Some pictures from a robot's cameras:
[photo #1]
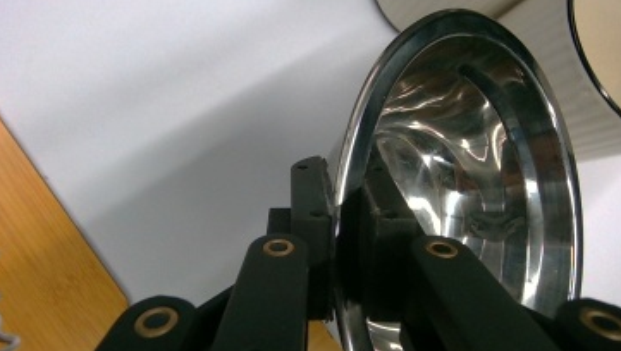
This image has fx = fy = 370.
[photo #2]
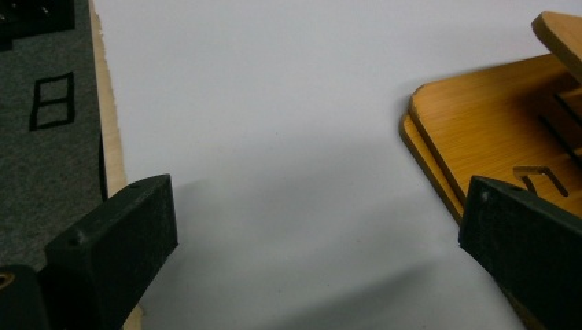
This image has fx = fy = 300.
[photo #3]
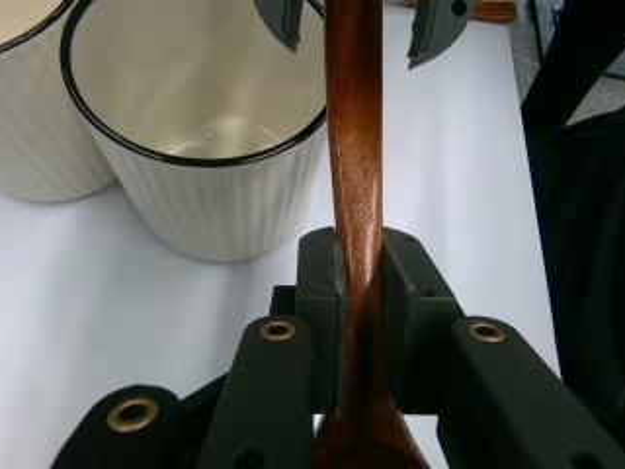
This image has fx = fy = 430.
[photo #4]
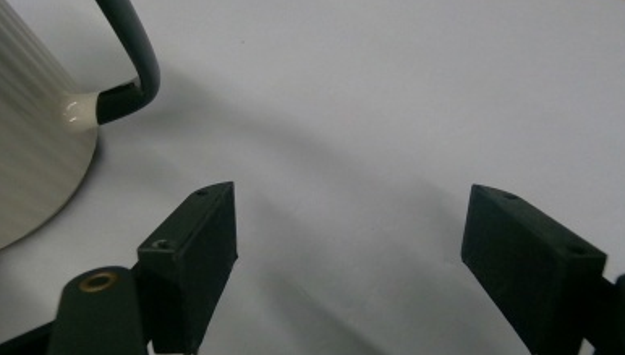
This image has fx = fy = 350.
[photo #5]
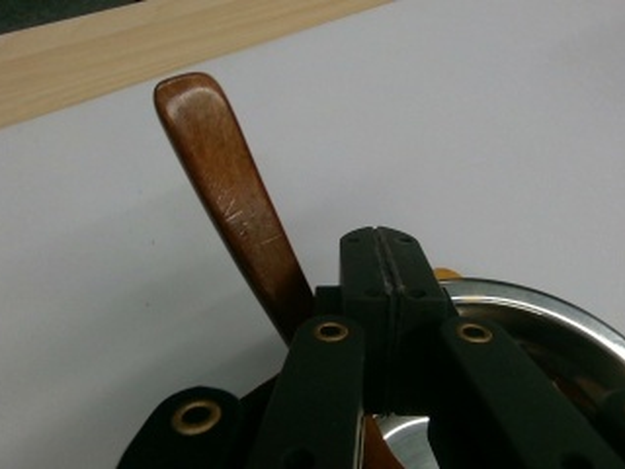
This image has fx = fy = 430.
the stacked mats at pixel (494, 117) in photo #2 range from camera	12.5 centimeters
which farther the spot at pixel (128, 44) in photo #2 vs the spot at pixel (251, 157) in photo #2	the spot at pixel (128, 44) in photo #2
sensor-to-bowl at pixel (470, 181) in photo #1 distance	17.7 centimeters
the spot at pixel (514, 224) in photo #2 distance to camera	6.8 centimeters
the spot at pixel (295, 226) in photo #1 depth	8.0 centimeters
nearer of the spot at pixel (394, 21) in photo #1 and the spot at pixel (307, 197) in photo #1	the spot at pixel (307, 197) in photo #1
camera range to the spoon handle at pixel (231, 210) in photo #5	7.7 centimeters
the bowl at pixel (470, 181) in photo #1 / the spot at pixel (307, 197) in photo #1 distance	11.7 centimeters
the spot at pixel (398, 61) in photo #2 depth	15.0 centimeters
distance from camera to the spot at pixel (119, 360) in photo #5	15.1 centimeters
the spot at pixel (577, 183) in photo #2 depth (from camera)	11.3 centimeters
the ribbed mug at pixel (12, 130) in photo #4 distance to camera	9.9 centimeters
